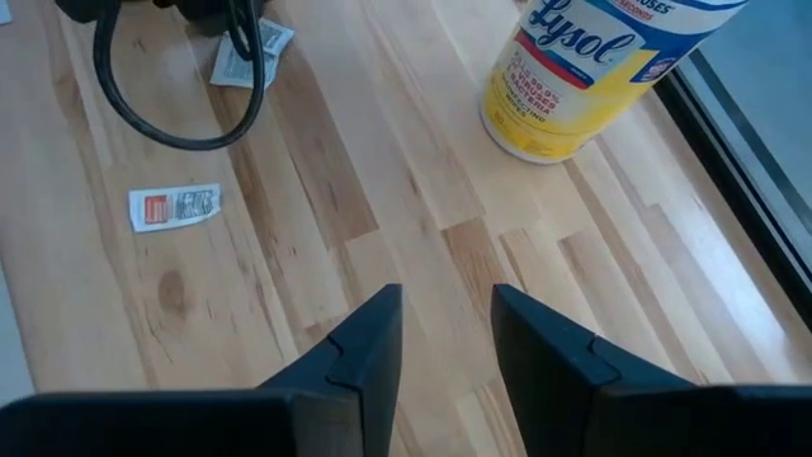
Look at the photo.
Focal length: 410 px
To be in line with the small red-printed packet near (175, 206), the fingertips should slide 7in left.
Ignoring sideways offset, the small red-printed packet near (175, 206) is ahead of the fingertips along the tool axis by 8in.
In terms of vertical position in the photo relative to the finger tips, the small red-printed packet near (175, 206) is further up.
